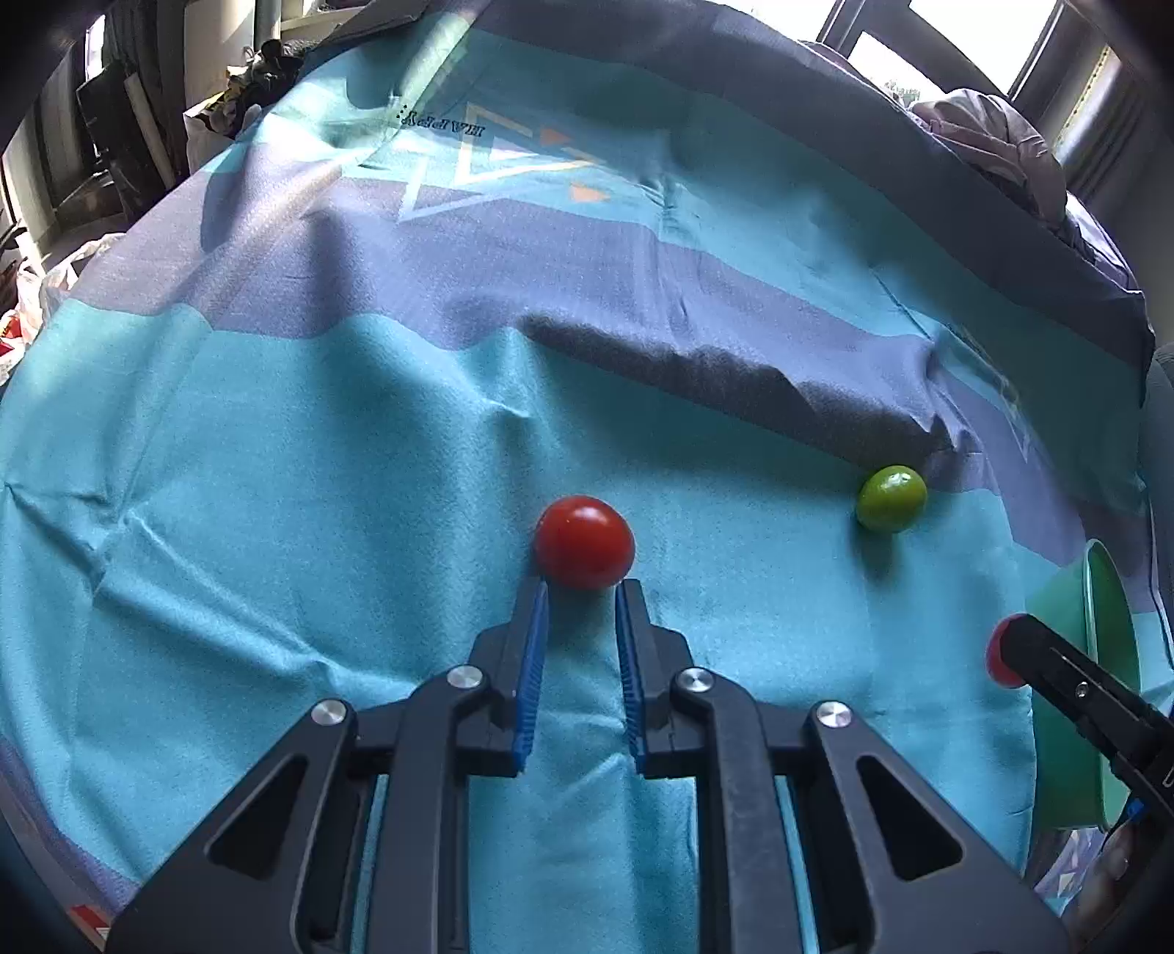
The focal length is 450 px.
Sorting the image centre and the green tomato at (890,501) by x descending, which comes first, the centre or the object?
The object
If a wiper moved leftward across the whole photo, which would it pass later, the green tomato at (890,501) or the red tomato at (585,548)?
The red tomato
